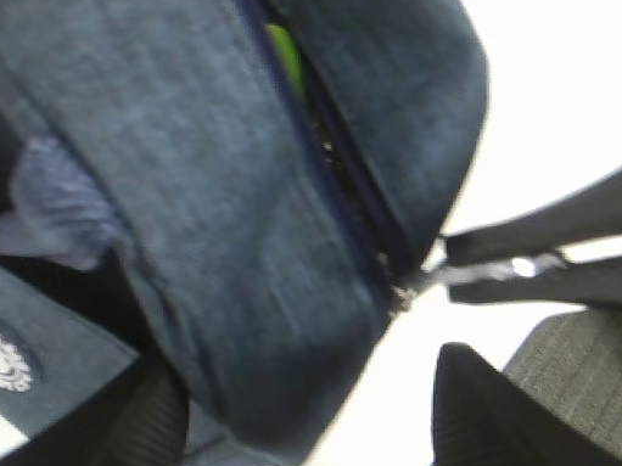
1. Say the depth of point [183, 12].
The camera is 9.0 centimeters from point [183, 12].
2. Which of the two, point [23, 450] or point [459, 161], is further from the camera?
My answer is point [459, 161].
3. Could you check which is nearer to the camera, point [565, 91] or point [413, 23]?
Point [413, 23] is closer.
